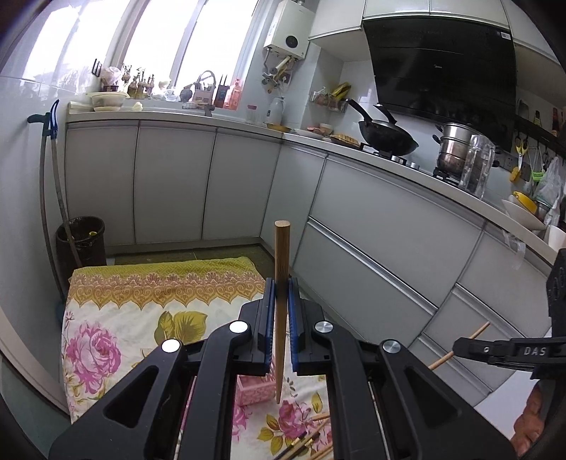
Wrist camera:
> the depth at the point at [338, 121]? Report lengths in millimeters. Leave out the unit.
1524
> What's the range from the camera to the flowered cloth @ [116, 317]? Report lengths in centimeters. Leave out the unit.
37.3
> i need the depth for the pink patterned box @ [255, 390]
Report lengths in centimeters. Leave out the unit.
27.8
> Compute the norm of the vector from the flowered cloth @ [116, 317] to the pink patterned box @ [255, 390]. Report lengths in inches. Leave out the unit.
14.3
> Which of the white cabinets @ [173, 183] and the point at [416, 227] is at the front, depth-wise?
point at [416, 227]
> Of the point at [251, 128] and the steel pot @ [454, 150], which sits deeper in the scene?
point at [251, 128]
